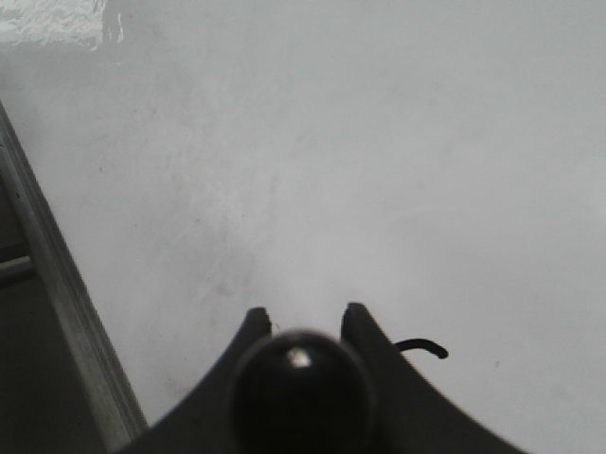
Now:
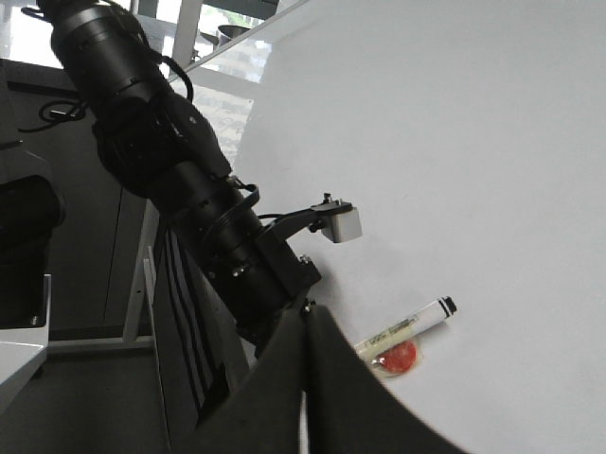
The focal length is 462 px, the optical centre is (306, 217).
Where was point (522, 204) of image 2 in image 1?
out of view
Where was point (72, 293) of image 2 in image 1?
out of view
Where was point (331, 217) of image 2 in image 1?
moved
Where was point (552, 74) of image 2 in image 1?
out of view
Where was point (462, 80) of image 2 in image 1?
out of view
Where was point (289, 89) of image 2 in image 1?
out of view
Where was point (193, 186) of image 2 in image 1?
moved
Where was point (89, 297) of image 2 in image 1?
out of view
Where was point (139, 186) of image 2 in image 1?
moved
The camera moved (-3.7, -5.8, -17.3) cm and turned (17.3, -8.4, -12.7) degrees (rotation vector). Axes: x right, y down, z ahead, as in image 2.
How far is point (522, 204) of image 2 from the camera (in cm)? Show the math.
Match in image 1: out of view, so can't triangulate
Estimated depth ≈ 39.8 cm
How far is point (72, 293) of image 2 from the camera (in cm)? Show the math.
Match in image 1: out of view, so can't triangulate
Estimated depth ≈ 121.7 cm
